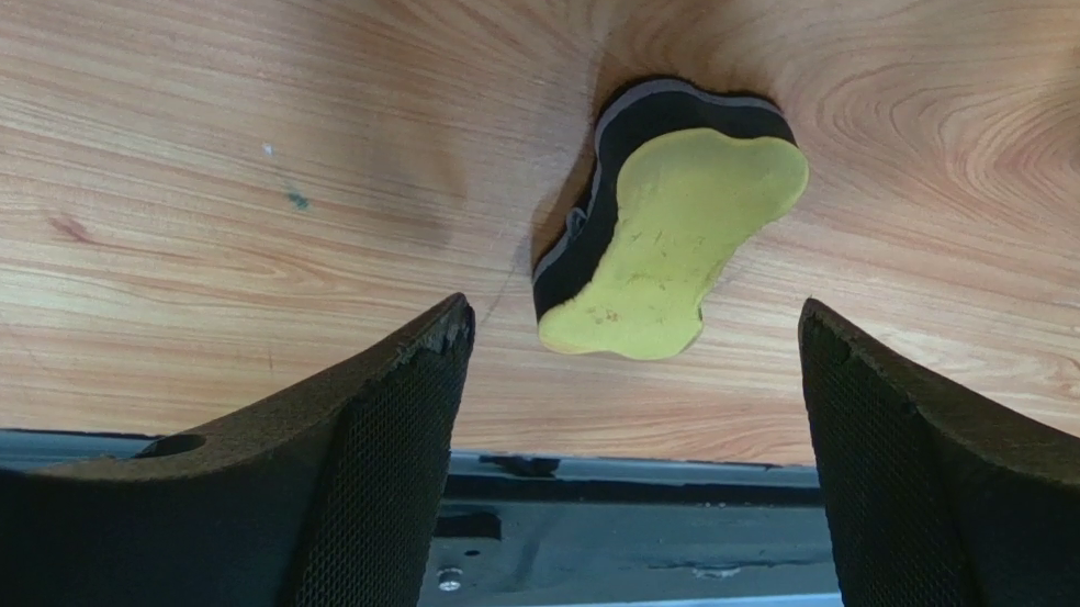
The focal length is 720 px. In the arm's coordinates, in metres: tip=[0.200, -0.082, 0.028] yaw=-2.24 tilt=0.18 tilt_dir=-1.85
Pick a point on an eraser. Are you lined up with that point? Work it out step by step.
Eraser: at (675, 221)
Where the gripper would land: (629, 292)
Gap right in the picture: about 0.009 m
Gap up in the picture: about 0.021 m
Picture right, in the arm's axes = (cos(yaw), sin(yaw)) = (cos(-2.24), sin(-2.24)) = (-0.620, -0.784)
Picture up, in the arm's axes = (-sin(yaw), cos(yaw)) = (0.784, -0.620)
Move = gap right * picture right + gap up * picture up = 0.009 * (-0.620, -0.784) + 0.021 * (0.784, -0.620) = (0.011, -0.020) m
Target = tip + move = (0.200, -0.082) + (0.011, -0.020) = (0.211, -0.102) m
Length of the move = sqrt(0.011^2 + (-0.020)^2) = 0.023 m
Lined up (within 0.02 m)? 0.023 >= 0.02, so no
